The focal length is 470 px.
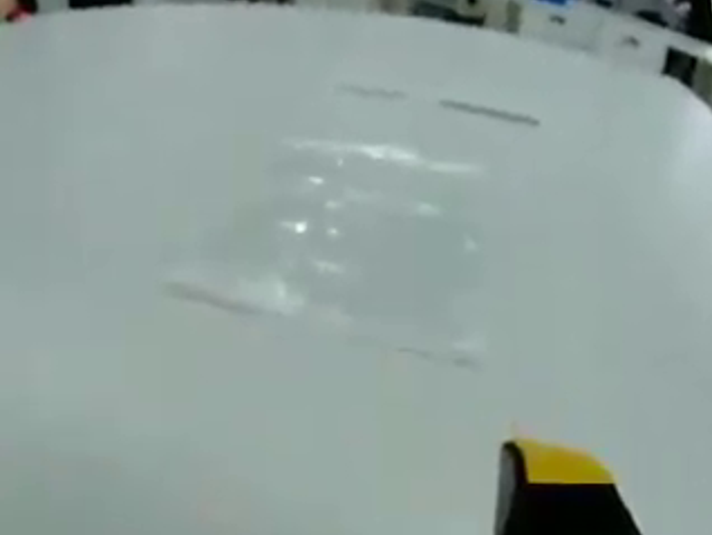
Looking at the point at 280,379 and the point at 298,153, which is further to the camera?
the point at 298,153

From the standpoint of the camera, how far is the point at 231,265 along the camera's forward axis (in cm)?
26.9

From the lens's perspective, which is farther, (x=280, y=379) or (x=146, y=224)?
(x=146, y=224)

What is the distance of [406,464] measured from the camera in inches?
7.29

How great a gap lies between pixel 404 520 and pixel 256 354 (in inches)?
4.13

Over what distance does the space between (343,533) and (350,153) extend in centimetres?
30.9

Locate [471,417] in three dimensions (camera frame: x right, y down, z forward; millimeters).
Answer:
(55, 68, 207)

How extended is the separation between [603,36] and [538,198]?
223.8 centimetres

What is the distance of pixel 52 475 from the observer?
151mm

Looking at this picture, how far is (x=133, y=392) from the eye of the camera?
191 mm

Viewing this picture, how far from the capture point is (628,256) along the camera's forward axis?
319 mm

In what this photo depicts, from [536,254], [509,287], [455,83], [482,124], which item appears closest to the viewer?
[509,287]

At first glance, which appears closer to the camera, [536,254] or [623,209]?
[536,254]

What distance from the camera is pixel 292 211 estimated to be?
32.0 centimetres

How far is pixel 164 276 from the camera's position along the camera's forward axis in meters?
0.254

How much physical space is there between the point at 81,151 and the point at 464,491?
399 millimetres

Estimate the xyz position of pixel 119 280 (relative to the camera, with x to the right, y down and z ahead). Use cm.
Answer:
(-13.3, 1.0, 24.5)

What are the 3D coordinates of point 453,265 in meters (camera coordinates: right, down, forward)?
(0.061, 0.000, 0.292)

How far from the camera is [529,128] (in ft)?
1.620

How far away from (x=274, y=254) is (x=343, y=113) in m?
0.246

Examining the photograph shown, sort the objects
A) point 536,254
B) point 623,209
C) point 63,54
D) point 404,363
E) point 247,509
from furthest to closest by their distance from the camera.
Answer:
point 63,54 → point 623,209 → point 536,254 → point 404,363 → point 247,509

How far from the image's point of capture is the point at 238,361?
0.710ft

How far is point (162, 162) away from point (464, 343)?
0.275 m
